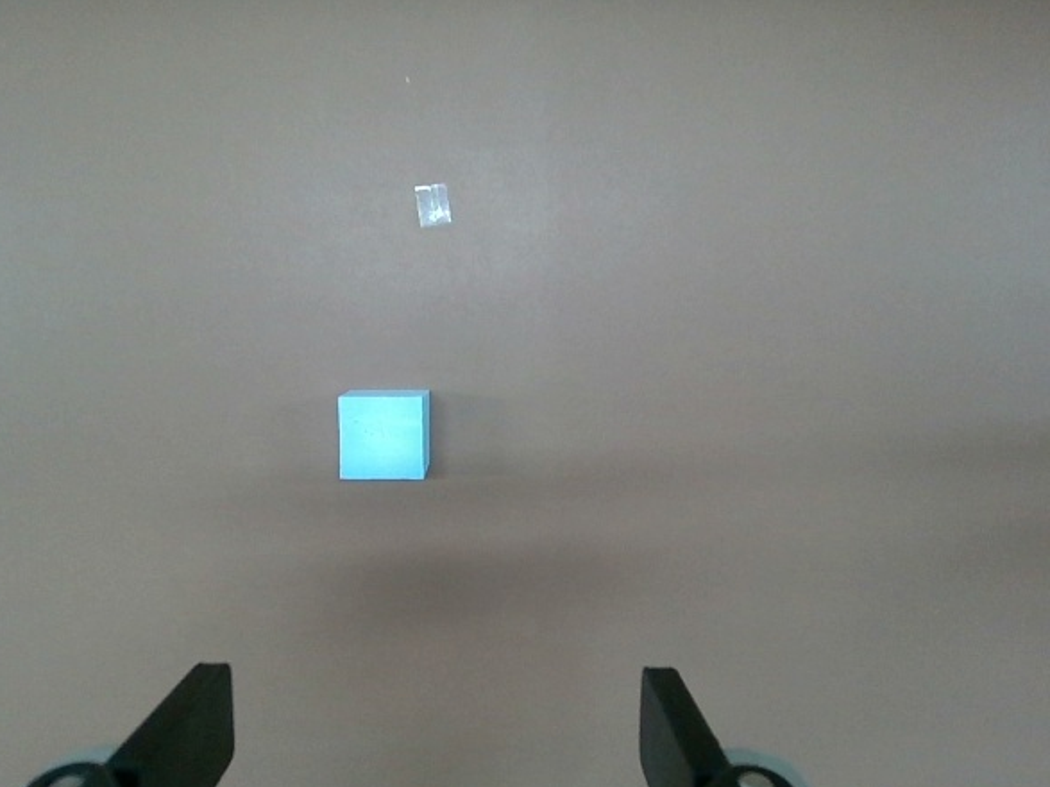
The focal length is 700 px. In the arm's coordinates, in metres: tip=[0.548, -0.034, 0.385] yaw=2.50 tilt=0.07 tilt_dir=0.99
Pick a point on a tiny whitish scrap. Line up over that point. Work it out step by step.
Tiny whitish scrap: pixel (433, 204)
Spot straight below the gripper: (468, 420)
Gap right in the image ≈ -0.022 m
Gap up in the image ≈ 0.165 m
Image right, in the arm's axes = (cos(yaw), sin(yaw)) = (cos(2.50), sin(2.50)) = (-0.801, 0.598)
Image up, in the arm's axes = (-sin(yaw), cos(yaw)) = (-0.598, -0.801)
Move = gap right × image right + gap up × image up = -0.022 × (-0.801, 0.598) + 0.165 × (-0.598, -0.801) = (-0.081, -0.145) m
Goal = tip + move = (0.548, -0.034) + (-0.081, -0.145) = (0.467, -0.179) m
Distance to move = √((-0.081)² + (-0.145)²) = 0.166 m
Lined up before the move (within 0.02 m)? 0.166 ≥ 0.02, so no
